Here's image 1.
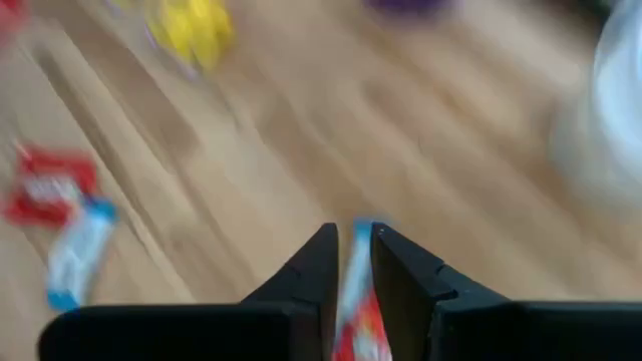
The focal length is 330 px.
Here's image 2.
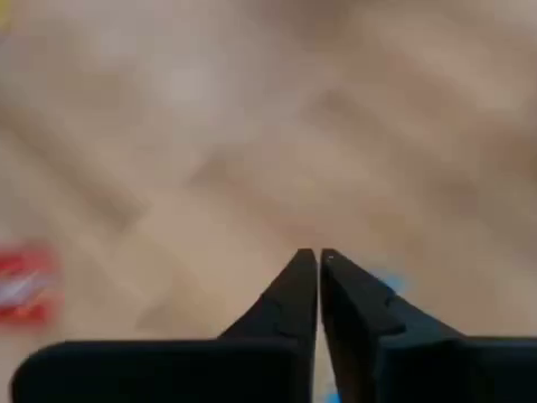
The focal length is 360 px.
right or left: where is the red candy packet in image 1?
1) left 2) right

1) left

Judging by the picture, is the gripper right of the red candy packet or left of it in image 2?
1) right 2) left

1) right

